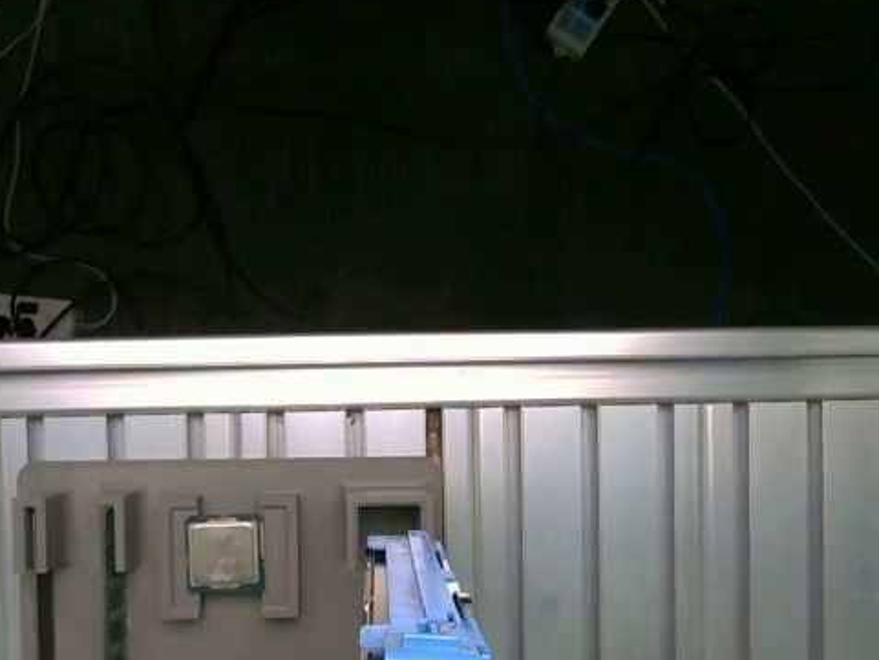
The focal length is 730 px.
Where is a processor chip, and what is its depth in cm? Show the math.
Location: (225, 560)
Endpoints: (189, 553), (260, 553)
Size in pixels = 260 − 189 = 71 px
Actual size ≈ 3.4 cm
Distance = focal length × actual size / size in pixels = 730 × 3.4 / 71 = 35.0 cm
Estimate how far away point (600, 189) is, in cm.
120.2
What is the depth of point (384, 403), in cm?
36.5
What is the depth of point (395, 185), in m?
1.188
